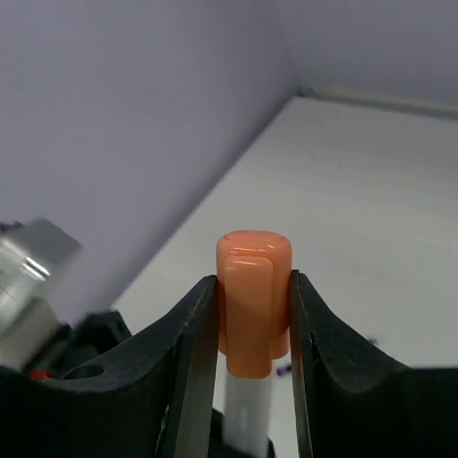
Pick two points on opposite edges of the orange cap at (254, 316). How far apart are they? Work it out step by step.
True span ≈ 4.8 cm
Endpoints: (254, 231), (254, 377)
Span in pixels = 377 − 231 = 146 px
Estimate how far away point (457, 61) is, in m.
0.63
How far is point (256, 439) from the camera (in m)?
0.23
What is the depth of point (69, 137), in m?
0.56
